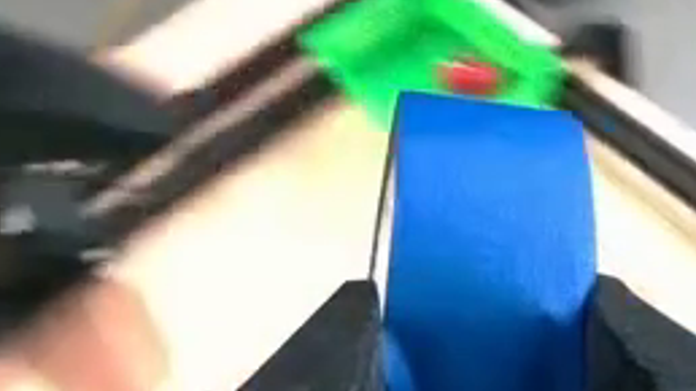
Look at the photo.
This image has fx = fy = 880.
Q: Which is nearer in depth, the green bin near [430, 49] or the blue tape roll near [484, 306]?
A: the blue tape roll
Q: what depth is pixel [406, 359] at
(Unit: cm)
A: about 9.6 centimetres
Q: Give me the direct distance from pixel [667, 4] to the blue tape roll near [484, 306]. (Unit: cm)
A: about 186.5 centimetres
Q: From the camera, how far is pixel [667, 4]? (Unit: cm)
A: about 179.0 centimetres
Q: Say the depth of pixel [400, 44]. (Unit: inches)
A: about 26.0 inches
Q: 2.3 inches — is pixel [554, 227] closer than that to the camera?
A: no
